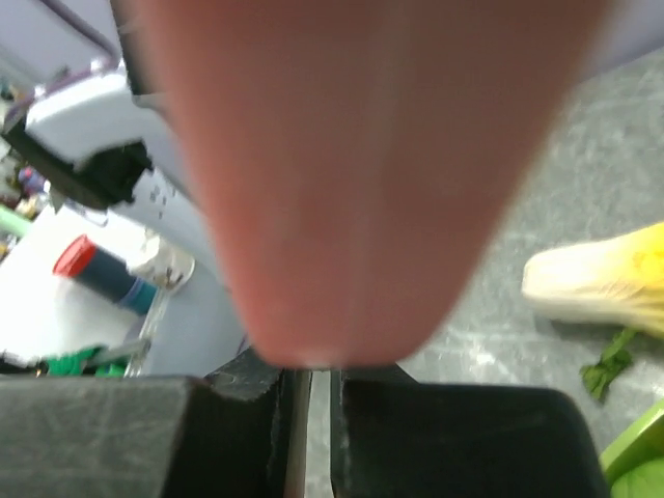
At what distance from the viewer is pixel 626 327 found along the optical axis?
14.66 inches

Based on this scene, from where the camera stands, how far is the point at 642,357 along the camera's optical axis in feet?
1.250

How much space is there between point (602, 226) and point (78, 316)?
7.924 feet

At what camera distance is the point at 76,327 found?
6.924 feet

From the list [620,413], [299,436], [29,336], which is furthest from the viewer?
[29,336]

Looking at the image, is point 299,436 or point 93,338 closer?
point 299,436

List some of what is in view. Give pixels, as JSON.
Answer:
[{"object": "blurred pink brush", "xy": [363, 155]}]

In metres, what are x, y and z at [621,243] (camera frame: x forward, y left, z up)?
(0.369, -0.258, 0.003)

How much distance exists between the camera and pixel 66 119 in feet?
1.123

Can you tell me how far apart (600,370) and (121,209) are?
0.522 metres

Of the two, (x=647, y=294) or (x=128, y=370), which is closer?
(x=647, y=294)

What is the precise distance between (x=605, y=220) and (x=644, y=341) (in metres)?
0.151

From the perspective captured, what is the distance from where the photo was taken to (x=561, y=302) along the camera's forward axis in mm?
391

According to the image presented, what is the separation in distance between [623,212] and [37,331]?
2388 millimetres

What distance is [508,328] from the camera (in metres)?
0.473

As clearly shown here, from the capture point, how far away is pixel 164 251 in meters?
0.975

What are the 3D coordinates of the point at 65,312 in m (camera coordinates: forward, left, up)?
(2.105, 1.428, -0.345)

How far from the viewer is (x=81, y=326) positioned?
2.131 meters
